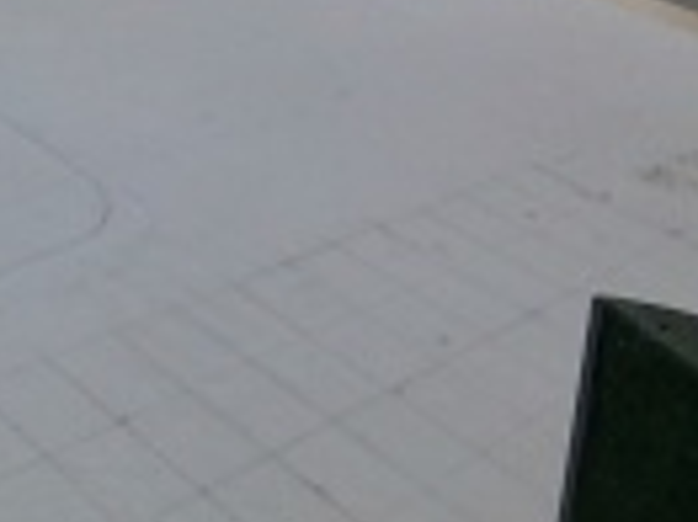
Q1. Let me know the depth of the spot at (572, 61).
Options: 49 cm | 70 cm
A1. 49 cm

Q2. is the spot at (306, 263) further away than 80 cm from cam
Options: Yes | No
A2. No

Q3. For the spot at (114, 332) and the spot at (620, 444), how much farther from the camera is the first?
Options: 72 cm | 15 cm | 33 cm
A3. 15 cm

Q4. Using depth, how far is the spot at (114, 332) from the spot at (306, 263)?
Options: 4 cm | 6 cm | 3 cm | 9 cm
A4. 6 cm

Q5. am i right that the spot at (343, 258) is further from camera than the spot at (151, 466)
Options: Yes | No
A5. Yes

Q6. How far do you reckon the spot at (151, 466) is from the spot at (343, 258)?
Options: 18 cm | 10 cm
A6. 10 cm

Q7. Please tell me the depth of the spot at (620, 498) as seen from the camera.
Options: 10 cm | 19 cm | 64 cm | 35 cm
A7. 10 cm

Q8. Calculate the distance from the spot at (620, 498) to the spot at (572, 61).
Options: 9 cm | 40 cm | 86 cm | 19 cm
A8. 40 cm

